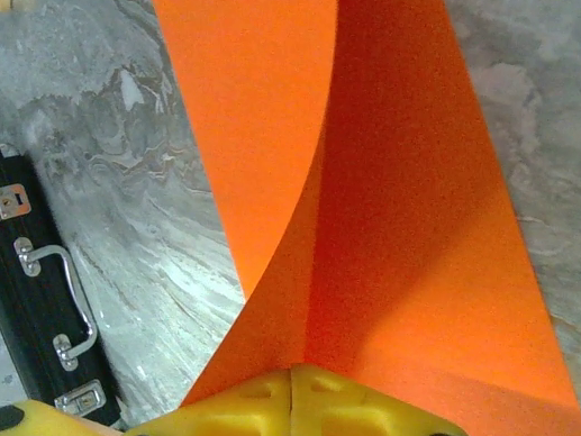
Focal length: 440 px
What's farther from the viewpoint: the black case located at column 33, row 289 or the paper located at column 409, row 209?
The black case
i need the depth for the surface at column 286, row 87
~12.0 centimetres
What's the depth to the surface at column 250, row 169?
~14.6 centimetres
